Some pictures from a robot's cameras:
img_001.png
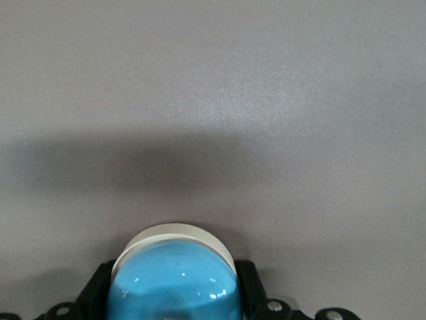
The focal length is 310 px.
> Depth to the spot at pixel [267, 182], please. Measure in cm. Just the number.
14.9
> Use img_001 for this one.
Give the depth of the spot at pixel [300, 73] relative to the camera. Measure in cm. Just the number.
14.7
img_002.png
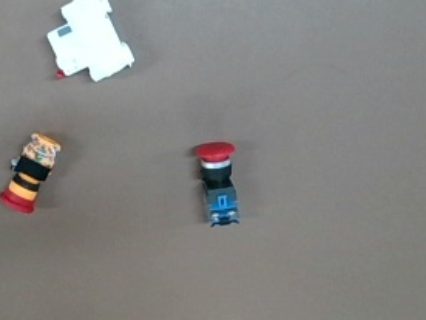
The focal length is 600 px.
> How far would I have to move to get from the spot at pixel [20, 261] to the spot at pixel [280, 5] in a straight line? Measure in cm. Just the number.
37.5
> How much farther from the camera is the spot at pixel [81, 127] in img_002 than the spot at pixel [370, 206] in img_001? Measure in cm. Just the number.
44.4
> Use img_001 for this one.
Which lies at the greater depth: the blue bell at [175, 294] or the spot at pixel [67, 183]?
spot at pixel [67, 183]
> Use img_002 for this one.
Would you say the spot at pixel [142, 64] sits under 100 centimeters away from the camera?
yes
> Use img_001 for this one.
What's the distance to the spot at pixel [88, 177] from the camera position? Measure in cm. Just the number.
14.5
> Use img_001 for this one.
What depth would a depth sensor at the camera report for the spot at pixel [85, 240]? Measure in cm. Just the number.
14.7
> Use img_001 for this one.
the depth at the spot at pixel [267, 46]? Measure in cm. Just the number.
14.5
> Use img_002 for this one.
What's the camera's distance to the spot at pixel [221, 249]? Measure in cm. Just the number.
64.2
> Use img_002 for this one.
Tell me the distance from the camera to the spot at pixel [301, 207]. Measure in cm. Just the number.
64.3
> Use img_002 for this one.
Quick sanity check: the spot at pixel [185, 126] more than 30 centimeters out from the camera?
yes
